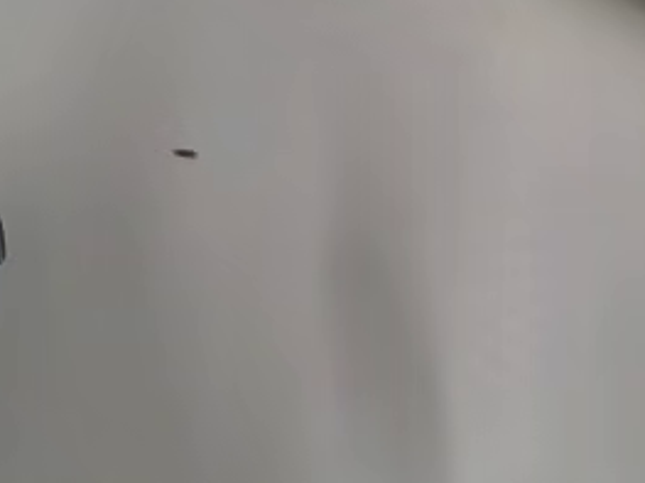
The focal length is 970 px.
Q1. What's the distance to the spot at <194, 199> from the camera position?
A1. The camera is 21.3cm from the spot at <194, 199>.

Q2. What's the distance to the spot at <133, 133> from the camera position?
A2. The camera is 22.6cm from the spot at <133, 133>.

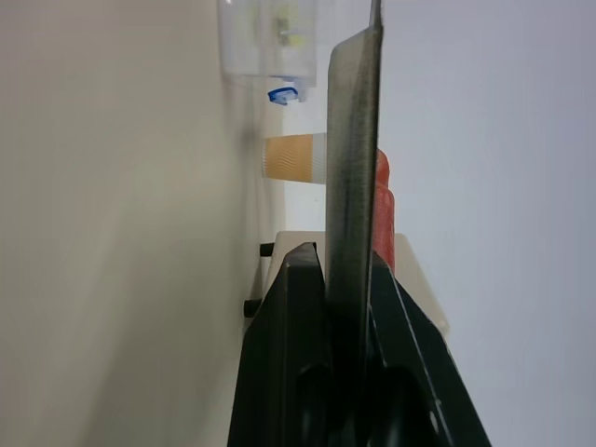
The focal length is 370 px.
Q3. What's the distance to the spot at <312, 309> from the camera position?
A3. The camera is 6.6cm from the spot at <312, 309>.

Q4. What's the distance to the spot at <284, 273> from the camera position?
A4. The camera is 7.7cm from the spot at <284, 273>.

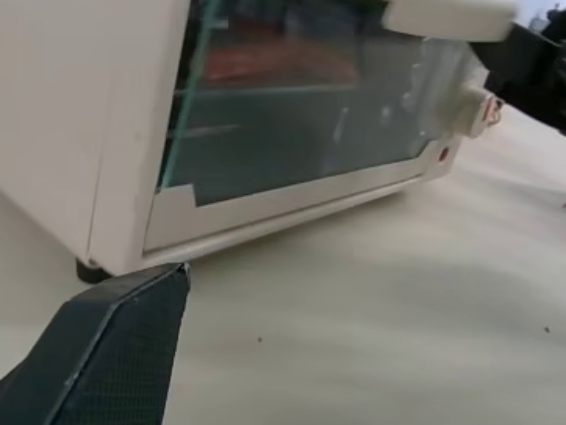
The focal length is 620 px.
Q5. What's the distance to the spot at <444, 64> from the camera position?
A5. The camera is 35.8cm from the spot at <444, 64>.

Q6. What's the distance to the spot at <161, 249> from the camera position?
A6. The camera is 25.7cm from the spot at <161, 249>.

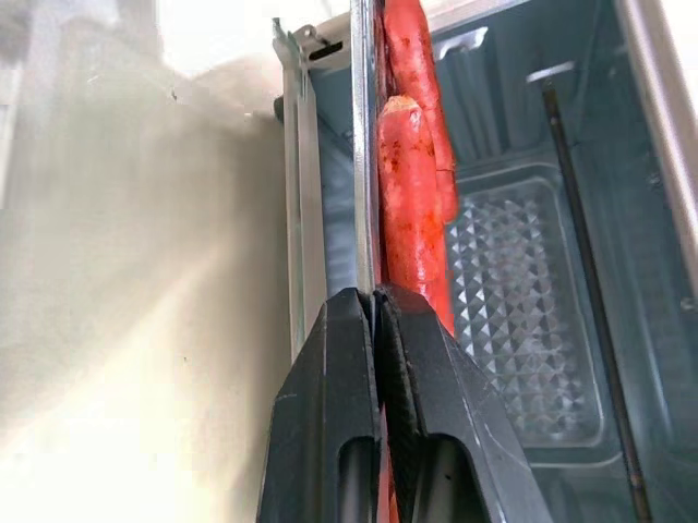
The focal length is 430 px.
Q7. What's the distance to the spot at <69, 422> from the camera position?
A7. The camera is 13.2cm from the spot at <69, 422>.

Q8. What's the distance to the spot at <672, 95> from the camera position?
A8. The camera is 14.3cm from the spot at <672, 95>.

